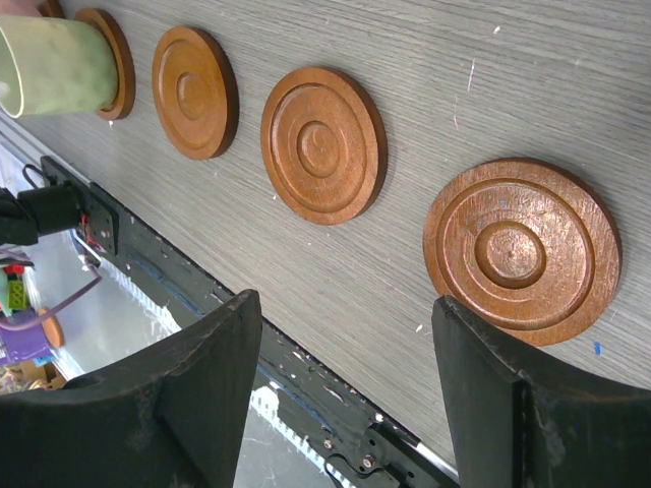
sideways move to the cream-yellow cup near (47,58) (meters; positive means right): -0.27
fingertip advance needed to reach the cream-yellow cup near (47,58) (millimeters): 298
